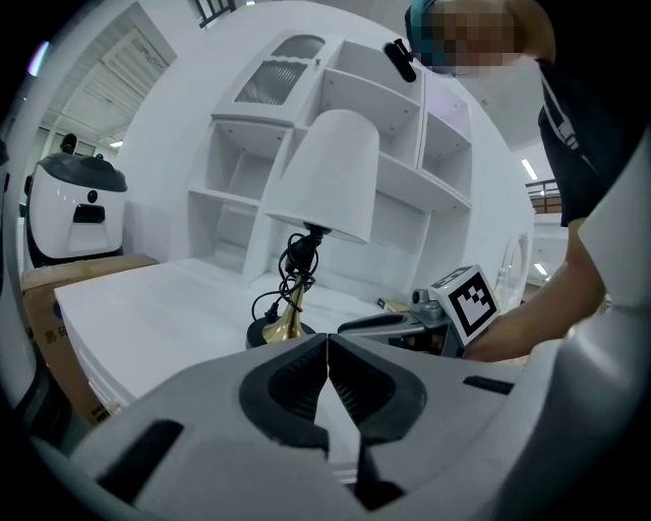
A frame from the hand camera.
Report the depth difference of point column 446, row 210 with respect to point column 254, row 135. Around 14.5 cm, I think.
Distance of point column 253, row 319 from the lens? That's 26.9 cm.
Give the 3D distance separating point column 345, row 232 and point column 328, row 146. Around 10.5 cm.
Determine whether point column 308, row 273 or point column 328, row 146 is closer to the camera. Closer: point column 328, row 146
Please report the distance between the lens and point column 437, row 286. It's 16.7 cm away.
distance camera point column 345, row 232 Estimated at 16.0 cm.
